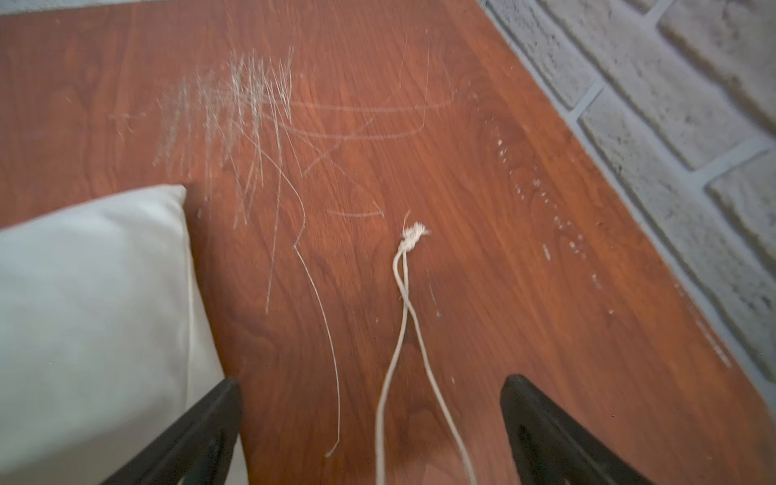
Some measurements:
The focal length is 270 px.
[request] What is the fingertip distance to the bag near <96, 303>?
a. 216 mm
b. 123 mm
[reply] b
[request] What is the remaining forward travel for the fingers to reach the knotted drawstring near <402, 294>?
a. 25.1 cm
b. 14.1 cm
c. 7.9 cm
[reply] c
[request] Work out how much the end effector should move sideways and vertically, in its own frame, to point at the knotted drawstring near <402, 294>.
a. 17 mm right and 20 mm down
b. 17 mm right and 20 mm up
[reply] a
